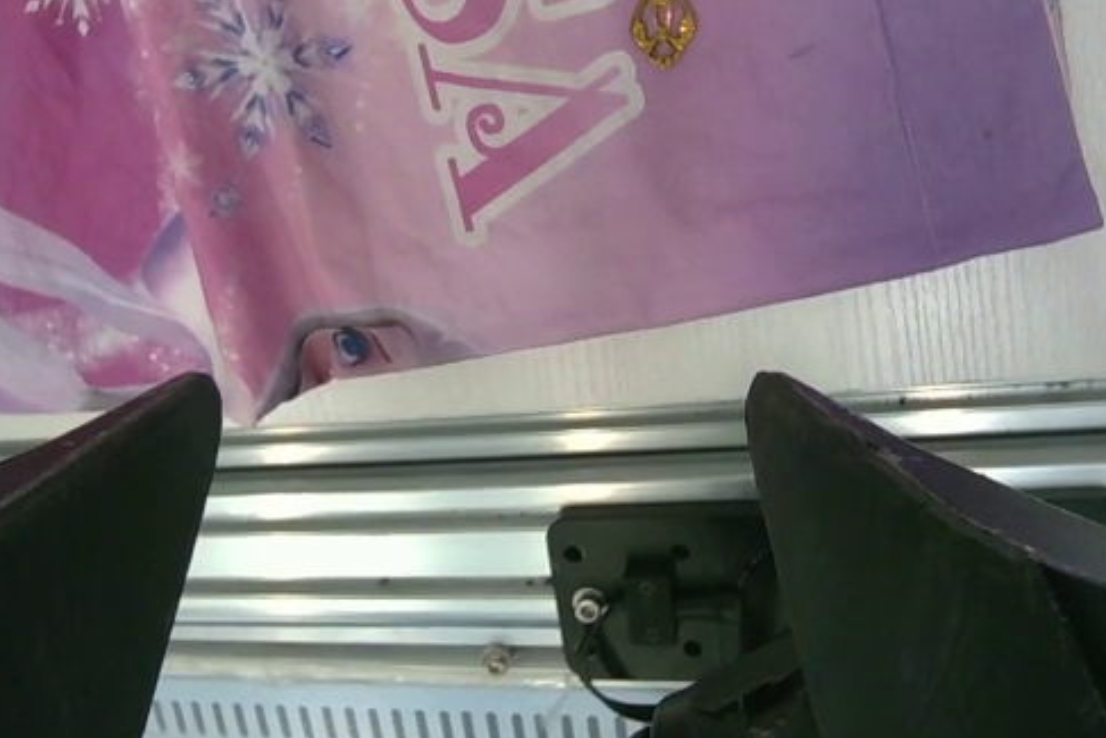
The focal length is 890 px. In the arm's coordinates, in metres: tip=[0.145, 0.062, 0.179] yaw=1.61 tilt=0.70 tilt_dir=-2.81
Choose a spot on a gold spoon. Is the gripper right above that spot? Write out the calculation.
Gold spoon: at (666, 21)
Going straight down, the gripper lands at: (600, 225)
Gap right in the image ≈ 0.020 m
Gap up in the image ≈ 0.068 m
Image right, in the arm's axes = (cos(yaw), sin(yaw)) = (cos(1.61), sin(1.61)) = (-0.039, 0.999)
Image up, in the arm's axes = (-sin(yaw), cos(yaw)) = (-0.999, -0.039)
Move = gap right × image right + gap up × image up = 0.020 × (-0.039, 0.999) + 0.068 × (-0.999, -0.039) = (-0.069, 0.017) m
Goal = tip + move = (0.145, 0.062) + (-0.069, 0.017) = (0.076, 0.079) m
Distance to move = √((-0.069)² + 0.017²) = 0.071 m
Lined up (within 0.02 m)? 0.071 ≥ 0.02, so no
